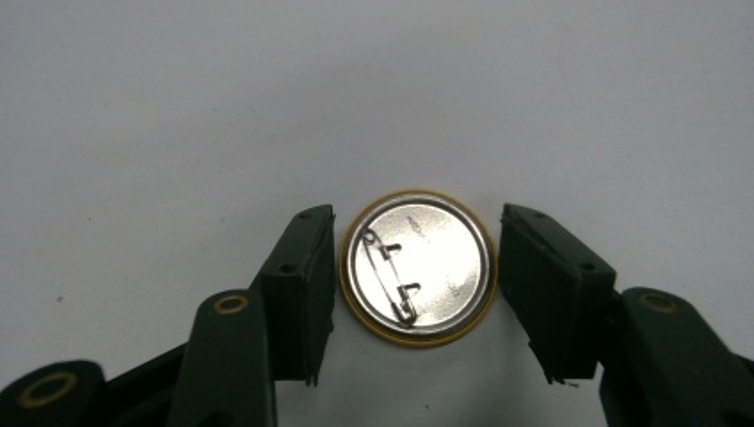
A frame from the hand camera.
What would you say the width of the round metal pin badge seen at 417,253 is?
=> Probably around 43mm.
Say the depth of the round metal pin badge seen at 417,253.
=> It's about 109mm away.
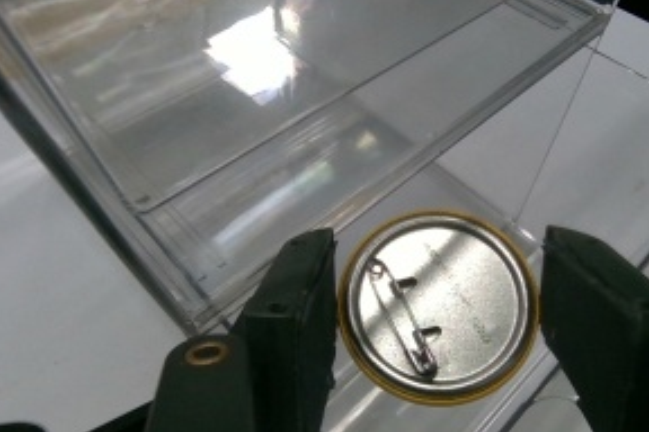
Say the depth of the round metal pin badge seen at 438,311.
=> It's about 90mm away.
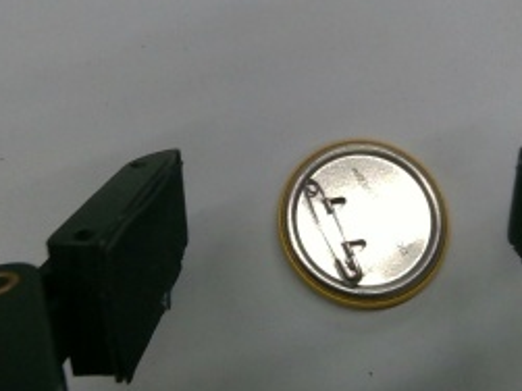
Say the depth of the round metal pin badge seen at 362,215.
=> It's about 117mm away.
